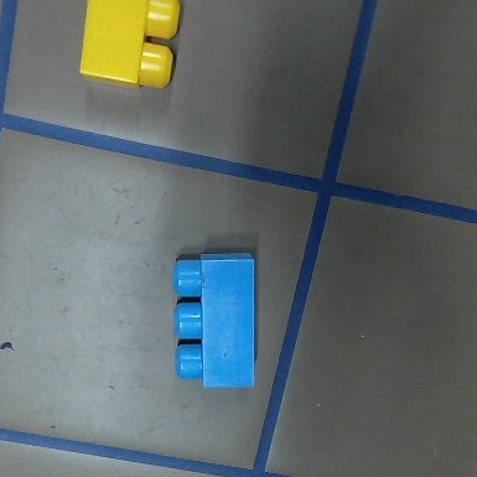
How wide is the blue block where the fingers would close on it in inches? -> Around 2.2 inches.
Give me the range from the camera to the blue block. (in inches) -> Around 16.1 inches.
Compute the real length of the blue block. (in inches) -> Around 3.8 inches.
